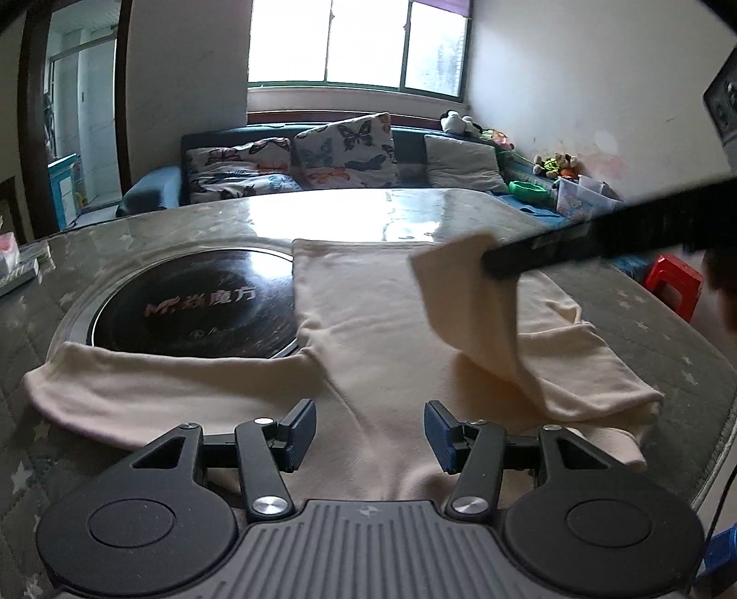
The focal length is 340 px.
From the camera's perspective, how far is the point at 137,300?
0.914 ft

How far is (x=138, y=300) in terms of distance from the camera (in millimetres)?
279

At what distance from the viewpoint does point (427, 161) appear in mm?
2136

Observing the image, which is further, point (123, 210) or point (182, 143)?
point (182, 143)

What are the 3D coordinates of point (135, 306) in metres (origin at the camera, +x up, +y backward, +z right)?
(0.019, -0.272, -0.228)

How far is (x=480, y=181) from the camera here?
2.110m

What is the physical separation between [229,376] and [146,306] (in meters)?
0.148

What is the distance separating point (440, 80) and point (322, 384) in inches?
136.23

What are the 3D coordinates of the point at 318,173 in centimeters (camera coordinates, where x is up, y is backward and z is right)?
(88.6, -183.2, -30.4)

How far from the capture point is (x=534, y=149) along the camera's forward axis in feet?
7.284

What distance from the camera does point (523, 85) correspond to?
206.1cm

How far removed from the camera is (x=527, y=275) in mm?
364

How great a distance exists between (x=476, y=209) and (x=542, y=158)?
7.311 feet

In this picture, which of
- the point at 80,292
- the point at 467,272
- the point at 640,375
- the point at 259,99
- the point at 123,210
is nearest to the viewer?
the point at 467,272

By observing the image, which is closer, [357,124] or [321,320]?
[321,320]

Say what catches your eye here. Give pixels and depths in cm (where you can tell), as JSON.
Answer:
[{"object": "table", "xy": [138, 231], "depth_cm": 41.9}, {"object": "red stool", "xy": [674, 286]}, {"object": "cream long-sleeved garment", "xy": [377, 332], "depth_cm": 26.1}, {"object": "lifted sleeve", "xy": [465, 304], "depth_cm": 18.8}, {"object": "round black induction plate", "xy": [193, 304], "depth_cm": 28.2}]

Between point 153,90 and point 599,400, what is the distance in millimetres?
2335

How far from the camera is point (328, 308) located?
11.09 inches
